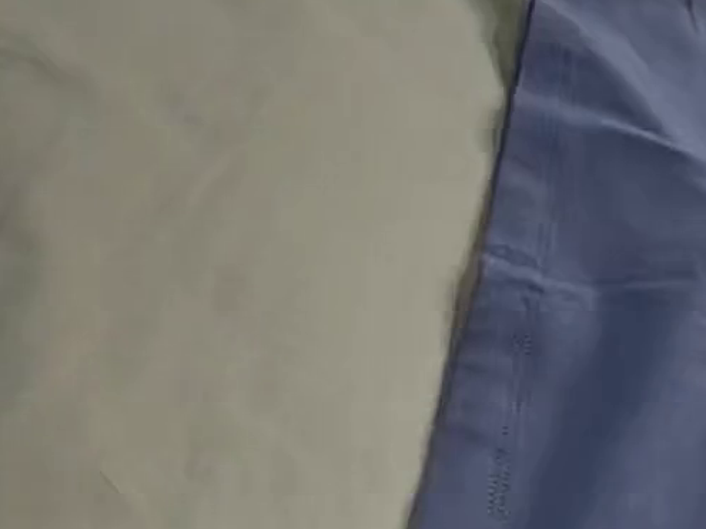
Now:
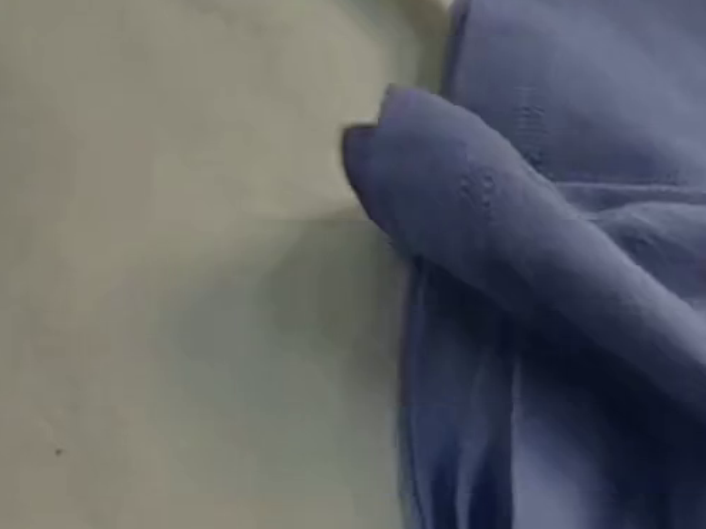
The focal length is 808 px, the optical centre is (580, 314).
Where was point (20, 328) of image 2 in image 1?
[291, 97]
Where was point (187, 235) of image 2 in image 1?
[384, 80]
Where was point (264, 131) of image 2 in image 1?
[420, 42]
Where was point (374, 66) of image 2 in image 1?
[475, 28]
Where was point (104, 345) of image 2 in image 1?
[344, 117]
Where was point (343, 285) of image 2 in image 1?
[469, 123]
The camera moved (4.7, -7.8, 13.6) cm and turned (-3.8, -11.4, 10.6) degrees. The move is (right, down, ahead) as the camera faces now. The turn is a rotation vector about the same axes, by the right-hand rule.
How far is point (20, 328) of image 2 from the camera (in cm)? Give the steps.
Match in image 1: (291, 97)
Lens distortion: too large to triangulate
Depth ≈ 12.9 cm
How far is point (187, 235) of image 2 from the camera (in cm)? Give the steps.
Match in image 1: (384, 80)
Lens distortion: too large to triangulate
Depth ≈ 14.8 cm
